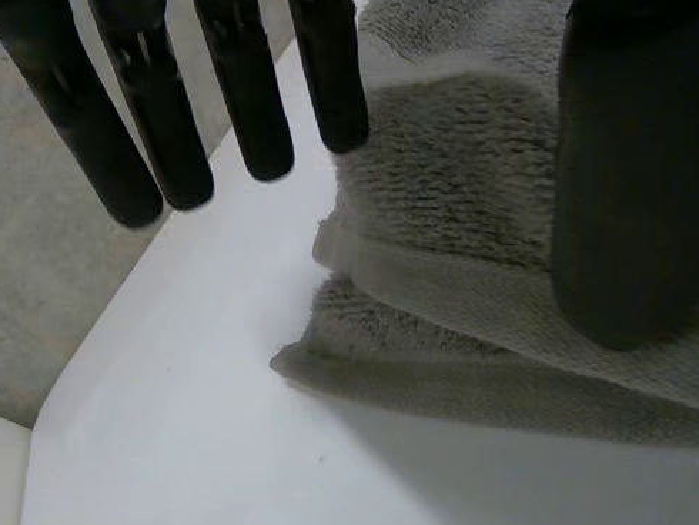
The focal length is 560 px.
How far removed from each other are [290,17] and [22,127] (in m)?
0.29

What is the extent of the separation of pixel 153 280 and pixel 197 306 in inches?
5.25

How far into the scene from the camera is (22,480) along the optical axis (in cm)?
45.7

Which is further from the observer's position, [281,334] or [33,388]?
[33,388]

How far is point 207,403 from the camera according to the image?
0.29 meters

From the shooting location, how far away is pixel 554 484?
12.8 centimetres

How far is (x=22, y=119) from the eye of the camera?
503mm

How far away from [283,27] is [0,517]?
52.0cm

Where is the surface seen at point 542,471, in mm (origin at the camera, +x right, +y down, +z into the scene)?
(44, 48, 131)

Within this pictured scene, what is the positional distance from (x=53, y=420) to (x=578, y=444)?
0.50m

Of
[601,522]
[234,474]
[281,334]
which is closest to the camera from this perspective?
[601,522]

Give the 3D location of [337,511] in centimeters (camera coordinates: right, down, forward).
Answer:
(-0.4, 7.7, 17.2)

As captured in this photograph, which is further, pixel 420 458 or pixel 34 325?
pixel 34 325

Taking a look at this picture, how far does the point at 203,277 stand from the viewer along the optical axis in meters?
0.41

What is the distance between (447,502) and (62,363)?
53.4 centimetres

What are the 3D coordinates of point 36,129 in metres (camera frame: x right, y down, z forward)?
(-0.296, -0.127, 0.510)

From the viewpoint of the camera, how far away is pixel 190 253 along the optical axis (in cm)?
46.8

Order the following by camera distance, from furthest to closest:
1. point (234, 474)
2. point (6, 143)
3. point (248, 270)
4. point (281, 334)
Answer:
point (6, 143), point (248, 270), point (281, 334), point (234, 474)

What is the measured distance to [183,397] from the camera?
0.32 metres

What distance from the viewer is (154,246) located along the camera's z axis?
55.6 centimetres

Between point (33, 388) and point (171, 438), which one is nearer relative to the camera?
point (171, 438)

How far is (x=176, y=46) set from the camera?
55.1 cm
